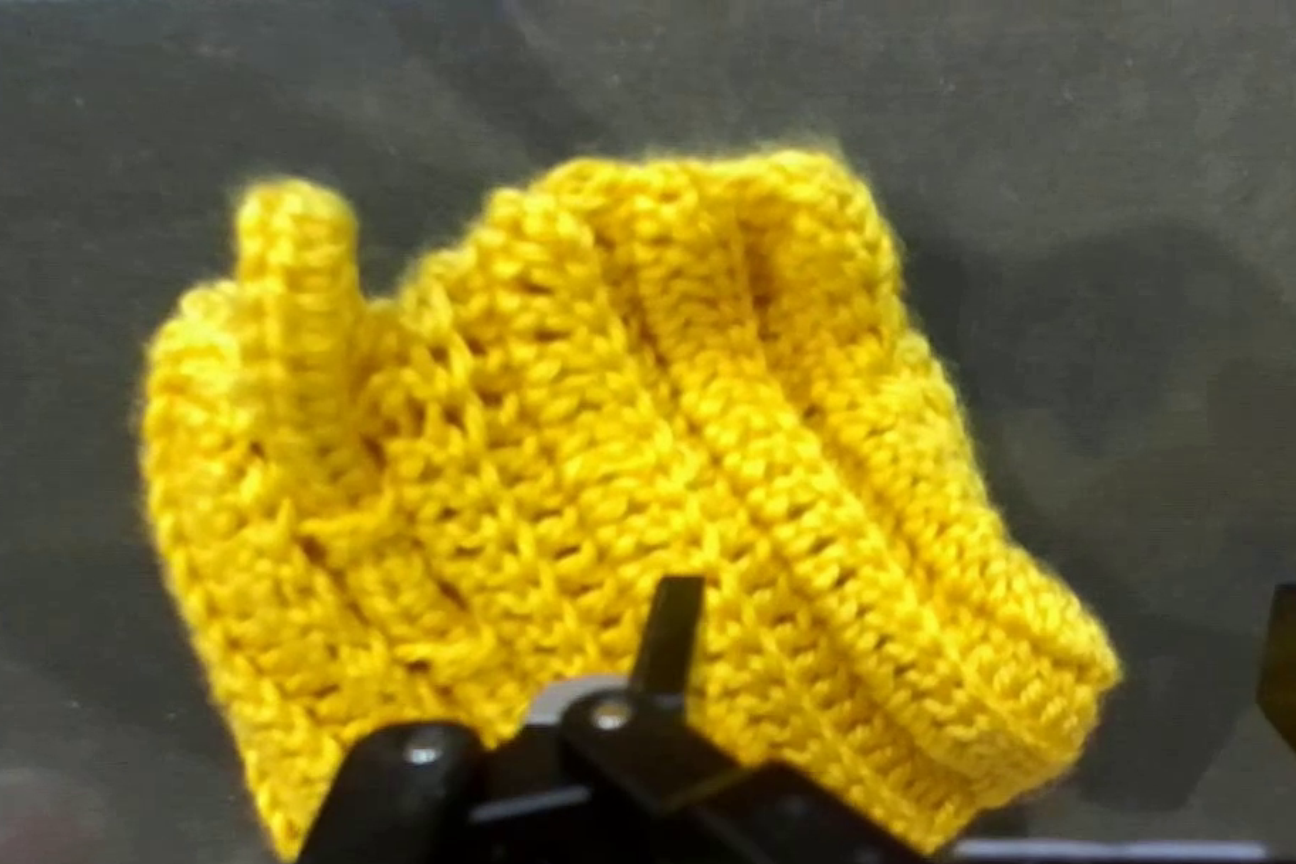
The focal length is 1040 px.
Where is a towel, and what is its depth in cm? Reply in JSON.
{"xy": [558, 468], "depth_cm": 17.0}
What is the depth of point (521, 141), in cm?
19.4
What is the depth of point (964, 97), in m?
0.189
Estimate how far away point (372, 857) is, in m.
0.091
